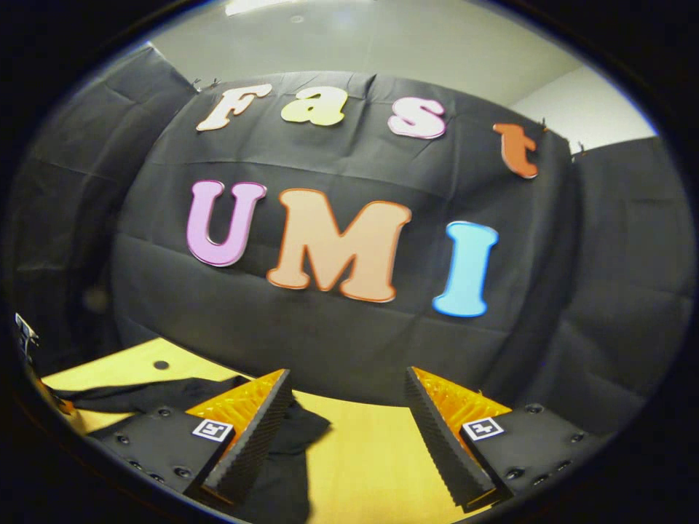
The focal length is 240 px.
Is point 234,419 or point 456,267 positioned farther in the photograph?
point 456,267

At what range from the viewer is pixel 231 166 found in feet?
2.347

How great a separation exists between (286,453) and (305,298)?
446 mm

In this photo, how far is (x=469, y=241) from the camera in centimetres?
64.4

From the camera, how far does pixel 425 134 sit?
688 mm

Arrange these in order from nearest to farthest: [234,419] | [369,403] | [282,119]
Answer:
[234,419]
[369,403]
[282,119]

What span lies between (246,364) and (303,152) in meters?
0.774

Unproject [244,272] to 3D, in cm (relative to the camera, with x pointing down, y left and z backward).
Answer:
(2.8, 30.1, -64.3)

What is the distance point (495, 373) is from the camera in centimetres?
60.1

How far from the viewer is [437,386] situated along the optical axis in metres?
0.108

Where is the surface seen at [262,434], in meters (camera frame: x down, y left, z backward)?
(0.083, 0.038, -0.072)

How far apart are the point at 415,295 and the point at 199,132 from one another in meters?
1.154

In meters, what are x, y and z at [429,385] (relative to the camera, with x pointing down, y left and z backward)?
(0.075, -0.045, -0.110)

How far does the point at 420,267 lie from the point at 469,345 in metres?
0.306

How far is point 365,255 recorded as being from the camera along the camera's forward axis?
64.0 centimetres

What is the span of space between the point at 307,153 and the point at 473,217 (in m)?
0.563

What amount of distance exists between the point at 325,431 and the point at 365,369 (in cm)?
23.3

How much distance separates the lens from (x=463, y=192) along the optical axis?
65.8 centimetres

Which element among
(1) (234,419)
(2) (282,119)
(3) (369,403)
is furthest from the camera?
(2) (282,119)

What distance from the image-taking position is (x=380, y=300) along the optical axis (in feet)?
2.059

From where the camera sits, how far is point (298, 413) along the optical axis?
464mm

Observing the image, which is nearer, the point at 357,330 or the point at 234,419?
the point at 234,419
